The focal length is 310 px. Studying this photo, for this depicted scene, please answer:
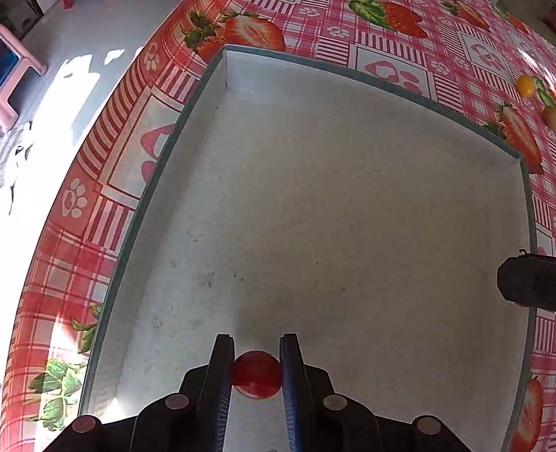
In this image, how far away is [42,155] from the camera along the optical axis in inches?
30.90

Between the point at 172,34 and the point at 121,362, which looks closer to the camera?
the point at 121,362

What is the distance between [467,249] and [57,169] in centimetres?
102.1

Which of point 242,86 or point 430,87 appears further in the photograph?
point 430,87

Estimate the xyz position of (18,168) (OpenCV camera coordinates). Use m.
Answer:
(-0.882, -0.237, 0.766)

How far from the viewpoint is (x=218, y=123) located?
0.566ft

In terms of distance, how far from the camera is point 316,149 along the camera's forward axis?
17.4cm

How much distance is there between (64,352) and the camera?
0.110 meters

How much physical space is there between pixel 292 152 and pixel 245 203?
4.2 centimetres

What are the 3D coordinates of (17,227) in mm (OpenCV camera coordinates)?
(-800, -25, 697)

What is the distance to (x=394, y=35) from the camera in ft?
0.775

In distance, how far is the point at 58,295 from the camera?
110 millimetres

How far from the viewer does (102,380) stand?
0.103m

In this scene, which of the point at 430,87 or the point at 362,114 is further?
the point at 430,87

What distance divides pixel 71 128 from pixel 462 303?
3.627 feet

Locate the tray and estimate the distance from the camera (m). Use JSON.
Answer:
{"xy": [353, 204], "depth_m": 0.163}

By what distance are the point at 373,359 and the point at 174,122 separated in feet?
0.556

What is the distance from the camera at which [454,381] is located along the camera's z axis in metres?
0.133
